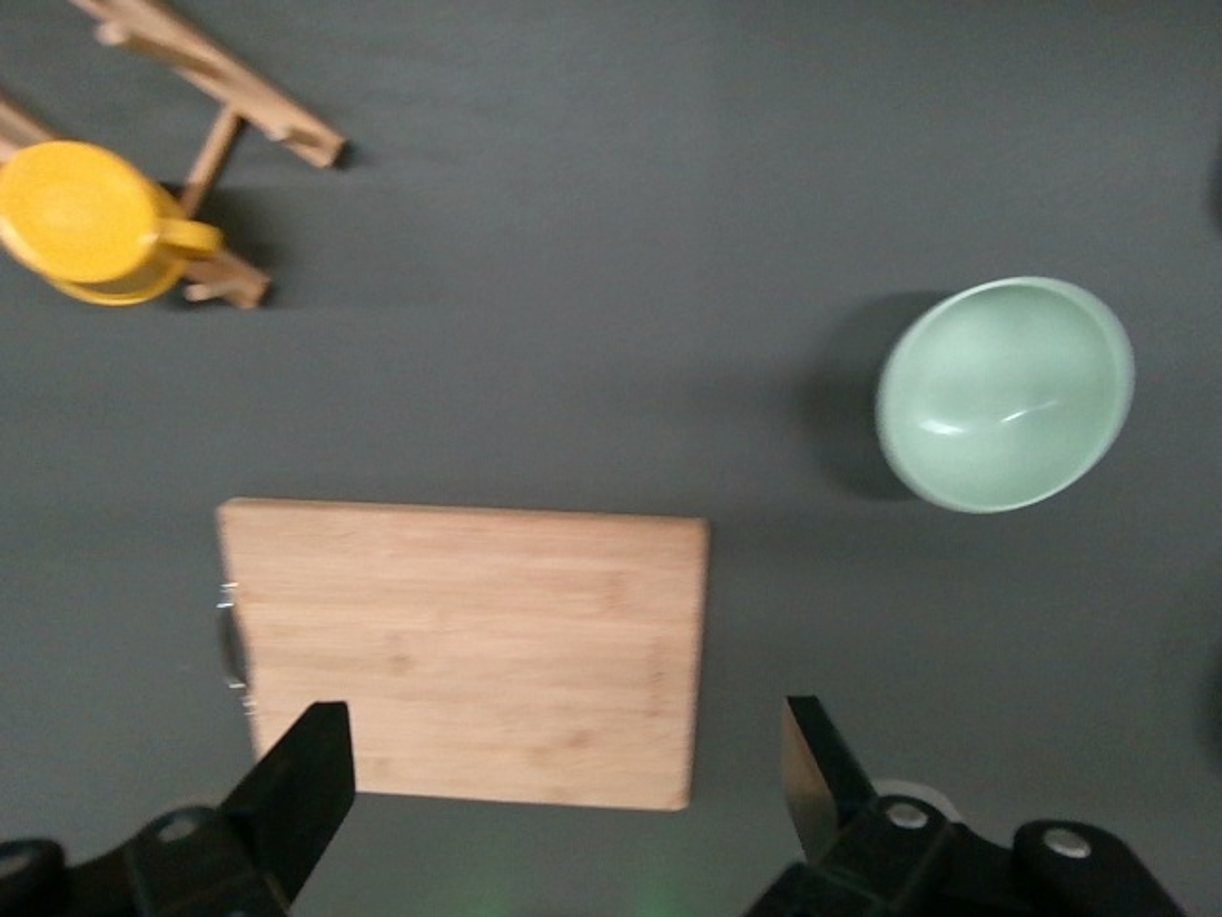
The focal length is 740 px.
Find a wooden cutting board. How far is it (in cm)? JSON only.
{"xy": [510, 654], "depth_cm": 52.8}
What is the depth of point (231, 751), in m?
0.584
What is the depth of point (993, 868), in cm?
10.0
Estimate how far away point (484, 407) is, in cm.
48.6
